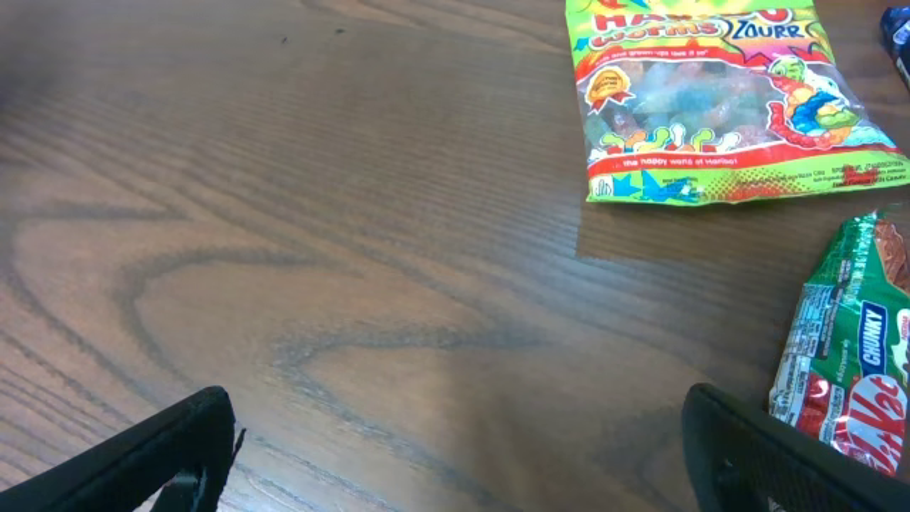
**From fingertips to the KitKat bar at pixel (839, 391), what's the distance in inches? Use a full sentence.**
The KitKat bar at pixel (839, 391) is located 5.7 in from the end effector's fingertips.

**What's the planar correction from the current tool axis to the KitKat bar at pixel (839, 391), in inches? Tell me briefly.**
Go 5.2 in right and 1.4 in down.

